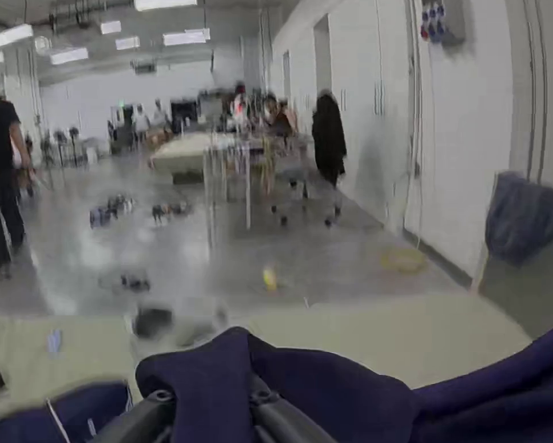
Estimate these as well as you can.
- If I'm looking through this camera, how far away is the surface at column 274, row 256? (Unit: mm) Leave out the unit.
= 2389
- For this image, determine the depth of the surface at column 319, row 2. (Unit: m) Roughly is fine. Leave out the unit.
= 3.89
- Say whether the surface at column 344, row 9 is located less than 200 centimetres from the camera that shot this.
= No.
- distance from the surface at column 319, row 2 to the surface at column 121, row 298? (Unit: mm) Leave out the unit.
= 4395
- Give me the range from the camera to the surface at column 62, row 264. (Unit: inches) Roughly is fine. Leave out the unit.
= 86
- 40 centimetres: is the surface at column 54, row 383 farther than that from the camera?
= Yes.
